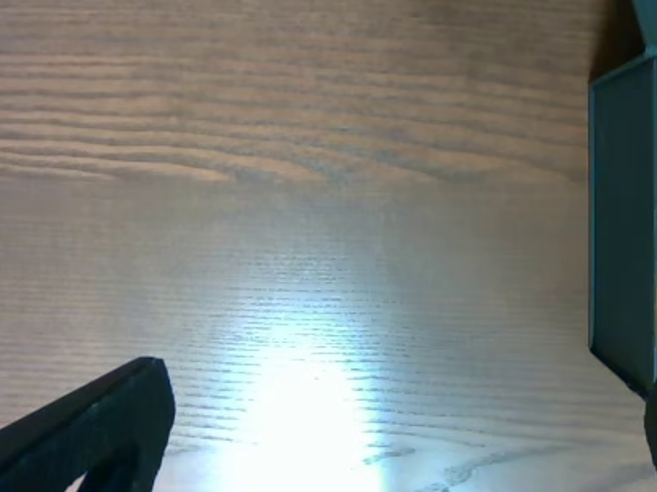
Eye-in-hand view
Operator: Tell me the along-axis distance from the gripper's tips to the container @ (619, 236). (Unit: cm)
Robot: 20.0 centimeters along the approach axis.
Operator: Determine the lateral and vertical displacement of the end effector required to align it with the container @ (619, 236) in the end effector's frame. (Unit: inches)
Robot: Shift 5.0 inches right and 3.2 inches down.
